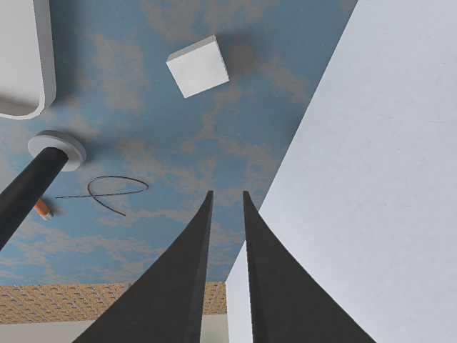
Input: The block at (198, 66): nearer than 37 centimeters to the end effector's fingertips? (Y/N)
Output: Y
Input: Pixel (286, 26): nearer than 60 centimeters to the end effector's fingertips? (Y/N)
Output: Y
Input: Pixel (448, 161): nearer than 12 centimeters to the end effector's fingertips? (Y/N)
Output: N
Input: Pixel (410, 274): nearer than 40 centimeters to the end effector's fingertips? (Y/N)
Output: Y
